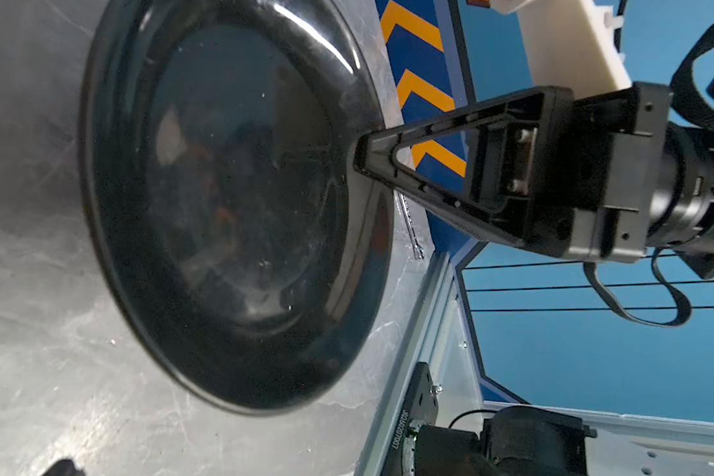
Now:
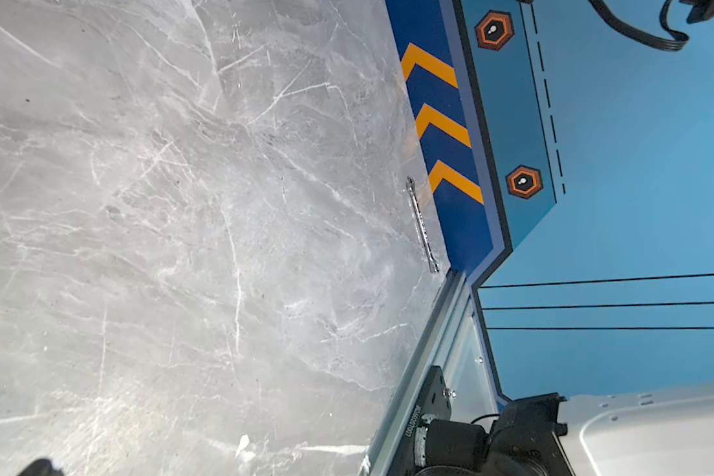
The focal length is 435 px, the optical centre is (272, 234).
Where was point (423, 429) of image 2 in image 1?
[411, 438]
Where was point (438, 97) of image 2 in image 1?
[421, 64]
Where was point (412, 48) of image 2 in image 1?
[392, 6]
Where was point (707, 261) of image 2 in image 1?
hidden
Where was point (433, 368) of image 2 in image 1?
[419, 366]
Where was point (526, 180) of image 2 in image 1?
hidden
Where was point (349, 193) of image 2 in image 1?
hidden
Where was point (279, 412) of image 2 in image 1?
[246, 466]
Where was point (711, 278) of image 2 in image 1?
hidden
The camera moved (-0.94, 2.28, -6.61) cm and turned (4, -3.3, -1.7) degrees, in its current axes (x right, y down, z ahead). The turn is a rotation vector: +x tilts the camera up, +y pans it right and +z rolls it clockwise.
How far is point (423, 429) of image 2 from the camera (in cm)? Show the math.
Match in image 1: (411, 438)
Lens distortion: small, but non-square pixels can throw off triangulation
Estimated depth ≈ 46.0 cm
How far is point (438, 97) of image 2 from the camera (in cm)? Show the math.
Match in image 1: (421, 64)
Lens distortion: small, but non-square pixels can throw off triangulation
Estimated depth ≈ 63.1 cm
